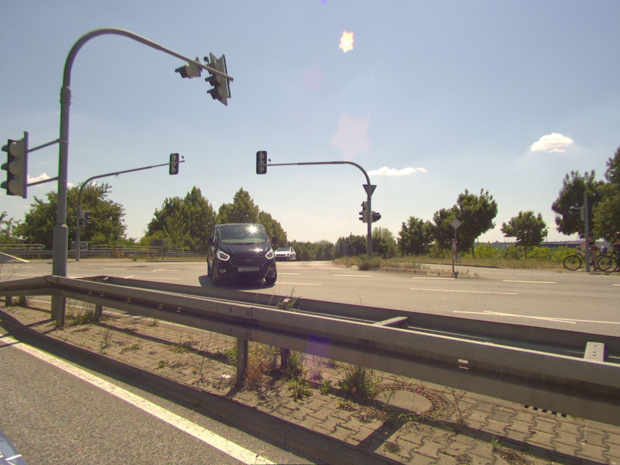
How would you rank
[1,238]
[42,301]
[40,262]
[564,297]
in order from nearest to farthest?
[42,301]
[564,297]
[40,262]
[1,238]

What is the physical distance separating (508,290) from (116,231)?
3038cm

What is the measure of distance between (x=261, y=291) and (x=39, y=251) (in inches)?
1003

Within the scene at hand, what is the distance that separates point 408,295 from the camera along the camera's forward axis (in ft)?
32.8

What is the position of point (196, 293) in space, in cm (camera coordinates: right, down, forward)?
(-303, 157, 1011)

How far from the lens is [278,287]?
37.3 ft

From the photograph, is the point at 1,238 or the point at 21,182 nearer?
the point at 21,182

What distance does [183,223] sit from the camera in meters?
42.0

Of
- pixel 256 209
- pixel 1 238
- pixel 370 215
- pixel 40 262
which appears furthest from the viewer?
pixel 256 209

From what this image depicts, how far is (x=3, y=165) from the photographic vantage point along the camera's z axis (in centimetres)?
763

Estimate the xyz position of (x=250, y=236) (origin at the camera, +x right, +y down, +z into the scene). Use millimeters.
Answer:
(-2188, 151, 14005)

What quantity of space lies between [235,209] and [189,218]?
17.2ft

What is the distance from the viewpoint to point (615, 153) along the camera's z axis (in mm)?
27730

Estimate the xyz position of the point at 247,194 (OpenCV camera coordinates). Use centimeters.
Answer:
(-757, -439, 4605)

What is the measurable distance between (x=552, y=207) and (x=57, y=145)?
131 feet

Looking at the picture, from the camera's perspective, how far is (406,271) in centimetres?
1608

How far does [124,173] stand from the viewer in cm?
2533

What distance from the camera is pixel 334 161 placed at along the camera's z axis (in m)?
21.2

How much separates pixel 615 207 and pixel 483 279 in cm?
1966

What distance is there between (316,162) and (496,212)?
1188 inches

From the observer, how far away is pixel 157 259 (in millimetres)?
30103

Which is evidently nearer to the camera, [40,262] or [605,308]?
[605,308]
